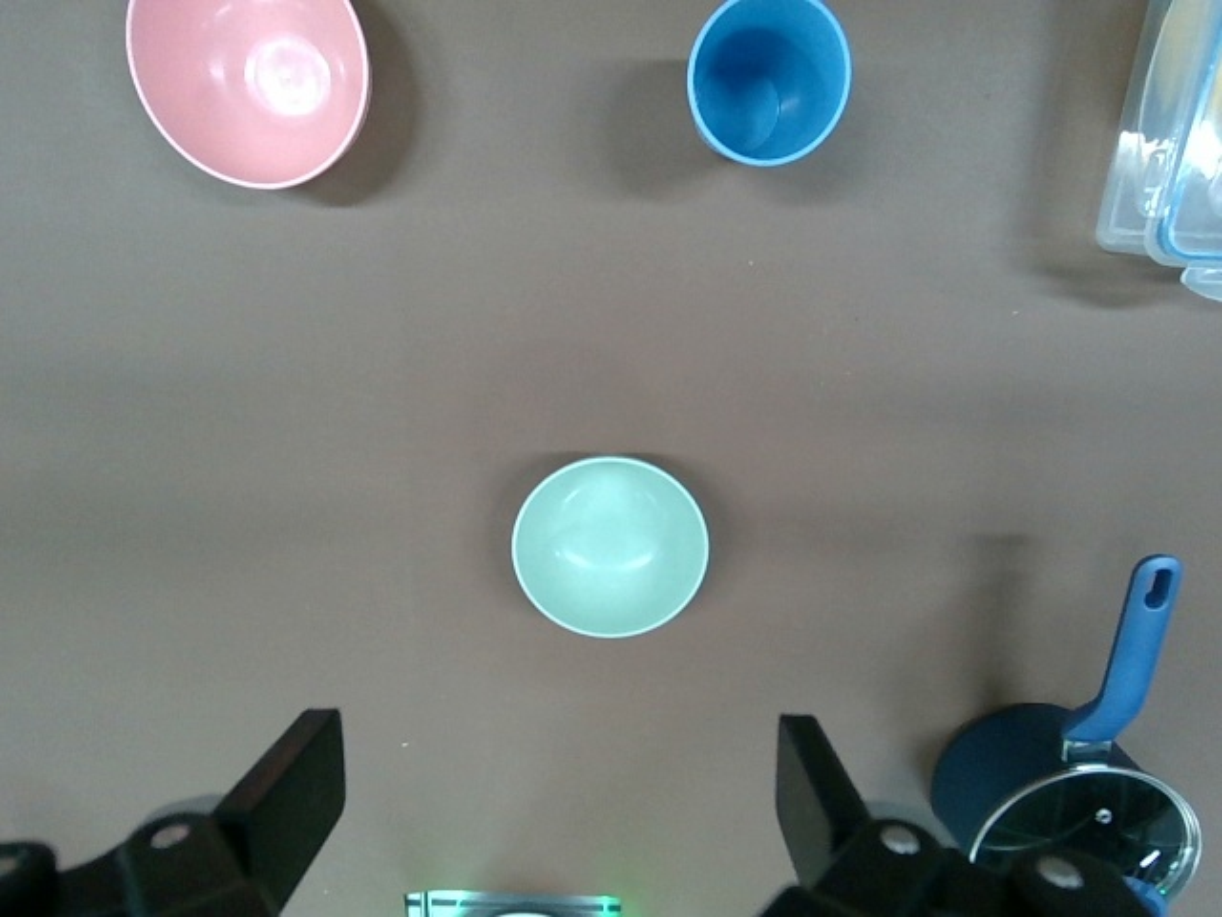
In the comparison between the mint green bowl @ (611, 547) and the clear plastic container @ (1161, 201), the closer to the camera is the clear plastic container.
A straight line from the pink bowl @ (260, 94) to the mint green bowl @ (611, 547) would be 0.384 m long.
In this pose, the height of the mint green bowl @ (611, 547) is 0.048 m.
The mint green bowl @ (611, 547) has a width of 0.138 m.
